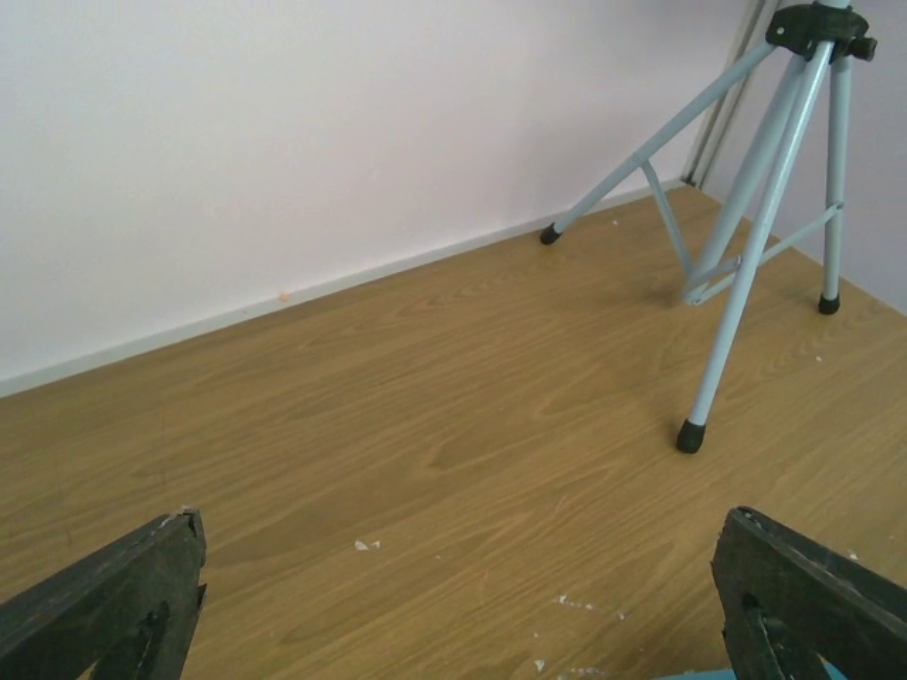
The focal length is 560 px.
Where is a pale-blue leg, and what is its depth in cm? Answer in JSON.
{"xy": [690, 435], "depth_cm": 44.8}
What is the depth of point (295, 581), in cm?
36.3
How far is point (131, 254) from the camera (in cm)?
45.9
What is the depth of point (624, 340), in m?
0.552
